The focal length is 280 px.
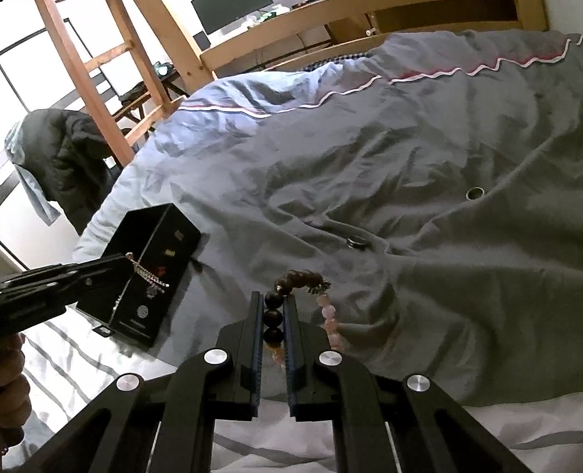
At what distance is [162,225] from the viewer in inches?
12.74

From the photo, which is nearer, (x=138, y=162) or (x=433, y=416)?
(x=433, y=416)

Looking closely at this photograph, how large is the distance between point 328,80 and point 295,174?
0.975 ft

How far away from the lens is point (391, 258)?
214 mm

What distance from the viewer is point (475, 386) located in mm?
143

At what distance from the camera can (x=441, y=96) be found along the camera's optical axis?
1.085 ft

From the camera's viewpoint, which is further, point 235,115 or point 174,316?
point 235,115

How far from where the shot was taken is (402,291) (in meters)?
0.199

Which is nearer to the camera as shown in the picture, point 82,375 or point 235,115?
point 82,375

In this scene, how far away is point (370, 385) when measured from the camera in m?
0.064

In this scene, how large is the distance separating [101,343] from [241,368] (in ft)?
1.229

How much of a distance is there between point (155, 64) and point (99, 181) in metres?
1.259

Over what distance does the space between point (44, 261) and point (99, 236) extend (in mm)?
1808

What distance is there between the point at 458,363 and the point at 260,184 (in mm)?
318

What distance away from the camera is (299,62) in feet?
2.348

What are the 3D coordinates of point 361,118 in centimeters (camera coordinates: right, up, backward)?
(9.9, 16.3, -36.4)

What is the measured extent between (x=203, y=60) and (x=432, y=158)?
805 mm

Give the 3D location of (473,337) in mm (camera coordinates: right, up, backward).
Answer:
(126, -69, -157)

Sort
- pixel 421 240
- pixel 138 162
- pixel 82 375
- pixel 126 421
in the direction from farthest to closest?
pixel 138 162, pixel 82 375, pixel 421 240, pixel 126 421

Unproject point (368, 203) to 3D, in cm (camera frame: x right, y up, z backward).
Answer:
(8.0, 3.4, -28.5)

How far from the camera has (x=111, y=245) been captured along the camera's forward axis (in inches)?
14.21

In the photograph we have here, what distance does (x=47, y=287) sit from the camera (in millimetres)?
117

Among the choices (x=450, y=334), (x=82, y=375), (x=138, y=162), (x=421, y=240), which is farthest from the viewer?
(x=138, y=162)
